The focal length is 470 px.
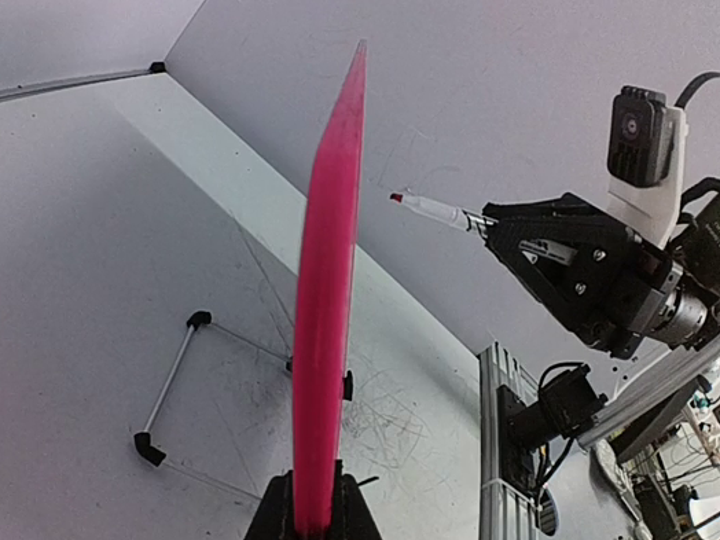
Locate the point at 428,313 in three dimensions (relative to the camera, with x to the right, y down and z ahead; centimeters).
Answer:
(10.9, 7.0, 74.3)

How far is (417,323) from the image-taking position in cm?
69.1

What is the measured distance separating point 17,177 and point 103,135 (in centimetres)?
14.3

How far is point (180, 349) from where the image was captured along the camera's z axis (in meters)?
0.357

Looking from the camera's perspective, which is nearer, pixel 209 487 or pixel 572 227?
pixel 572 227

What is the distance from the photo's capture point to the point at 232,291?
44.8 cm

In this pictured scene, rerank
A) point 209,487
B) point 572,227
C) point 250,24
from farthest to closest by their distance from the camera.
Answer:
point 250,24
point 209,487
point 572,227

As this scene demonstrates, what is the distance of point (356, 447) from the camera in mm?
432

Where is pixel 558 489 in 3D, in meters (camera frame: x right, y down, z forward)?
(0.326, 0.353, 0.657)

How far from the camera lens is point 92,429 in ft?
0.845

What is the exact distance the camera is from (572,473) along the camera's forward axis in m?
0.741

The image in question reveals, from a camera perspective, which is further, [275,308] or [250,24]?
[250,24]

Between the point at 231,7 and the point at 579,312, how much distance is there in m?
0.662

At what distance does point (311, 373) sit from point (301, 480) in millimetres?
21

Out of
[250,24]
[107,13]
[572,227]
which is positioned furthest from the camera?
[250,24]

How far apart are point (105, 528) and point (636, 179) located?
369mm

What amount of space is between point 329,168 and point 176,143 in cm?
55.2

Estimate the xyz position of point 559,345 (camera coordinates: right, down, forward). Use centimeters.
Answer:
(34.6, 13.1, 75.5)

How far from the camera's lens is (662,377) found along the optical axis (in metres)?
0.736

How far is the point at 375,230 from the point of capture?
2.410ft

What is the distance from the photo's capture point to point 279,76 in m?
0.664

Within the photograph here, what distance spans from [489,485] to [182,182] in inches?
20.62

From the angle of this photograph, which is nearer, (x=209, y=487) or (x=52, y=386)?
(x=52, y=386)
